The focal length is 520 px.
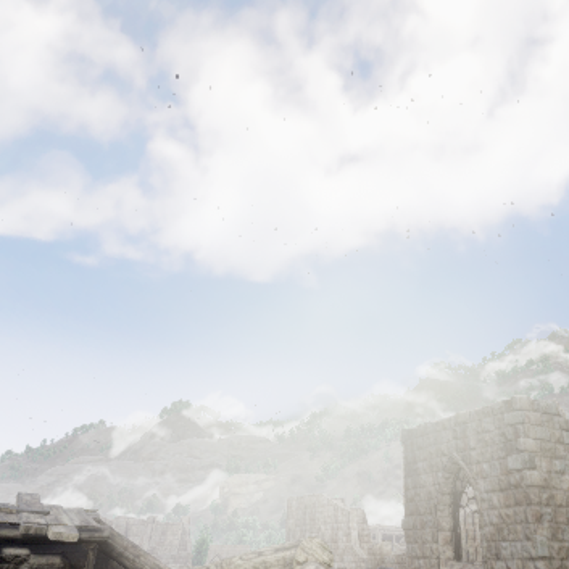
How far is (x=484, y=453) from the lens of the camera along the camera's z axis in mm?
15066

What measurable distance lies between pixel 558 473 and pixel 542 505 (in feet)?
3.95

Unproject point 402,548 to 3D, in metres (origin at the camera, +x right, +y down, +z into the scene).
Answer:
(11.91, 25.93, 50.00)

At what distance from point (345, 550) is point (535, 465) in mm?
34072

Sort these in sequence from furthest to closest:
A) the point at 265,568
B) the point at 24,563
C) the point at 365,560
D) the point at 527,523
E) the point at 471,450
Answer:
the point at 365,560 → the point at 471,450 → the point at 527,523 → the point at 24,563 → the point at 265,568

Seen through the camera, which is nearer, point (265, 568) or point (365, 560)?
point (265, 568)

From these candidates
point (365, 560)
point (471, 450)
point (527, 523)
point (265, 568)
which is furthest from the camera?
point (365, 560)

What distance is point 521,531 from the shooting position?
13.2 metres

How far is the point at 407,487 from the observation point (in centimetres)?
1825

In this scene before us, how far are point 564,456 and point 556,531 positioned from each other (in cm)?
209

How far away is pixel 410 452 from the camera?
18544 millimetres

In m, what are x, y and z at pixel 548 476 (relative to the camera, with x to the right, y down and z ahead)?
(7.44, 5.45, 13.63)

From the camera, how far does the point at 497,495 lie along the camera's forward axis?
561 inches

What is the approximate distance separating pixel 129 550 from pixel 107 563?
0.54 meters

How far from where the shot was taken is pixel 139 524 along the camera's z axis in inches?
3311

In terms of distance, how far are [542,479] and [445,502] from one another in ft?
12.6

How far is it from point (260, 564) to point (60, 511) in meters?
9.36

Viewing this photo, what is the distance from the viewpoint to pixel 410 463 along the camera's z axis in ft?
60.3

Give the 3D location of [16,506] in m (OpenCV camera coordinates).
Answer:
(-5.65, 4.93, 12.61)

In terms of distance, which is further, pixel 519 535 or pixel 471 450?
pixel 471 450

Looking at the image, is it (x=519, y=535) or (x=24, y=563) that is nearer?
(x=24, y=563)

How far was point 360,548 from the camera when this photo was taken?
42.3m

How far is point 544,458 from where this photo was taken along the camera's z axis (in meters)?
13.8
